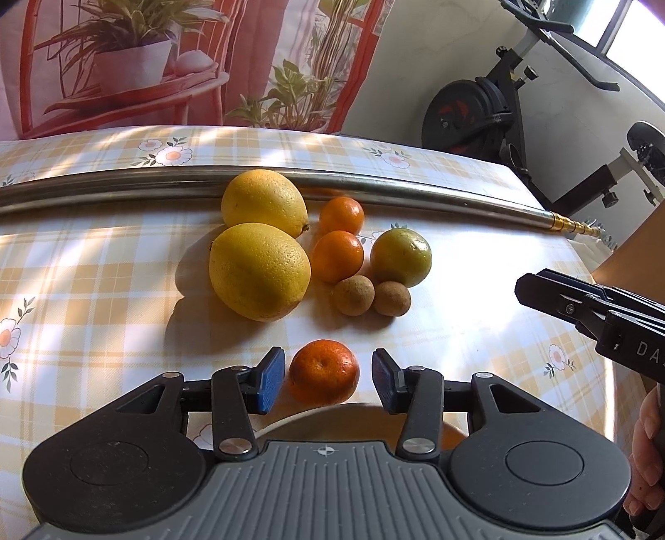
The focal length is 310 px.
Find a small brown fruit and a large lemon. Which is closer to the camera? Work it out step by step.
Small brown fruit: pixel (391, 297), depth ≈ 21.3 cm
Large lemon: pixel (259, 271), depth ≈ 16.4 cm
Depths: 16.4 < 21.3
Closer to the camera: large lemon
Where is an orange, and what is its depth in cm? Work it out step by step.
Pixel: (338, 256)
Edges: (325, 234), (345, 278)
Apparent span = √((345 - 325)² + (278 - 234)²) = 48 px
True span ≈ 3.4 cm
Depth = focal length · true span / apparent span = 310 · 3.4 / 48 = 22.0 cm
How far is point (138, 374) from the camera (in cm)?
15.3
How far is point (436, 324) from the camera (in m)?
0.24
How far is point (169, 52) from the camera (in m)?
0.38
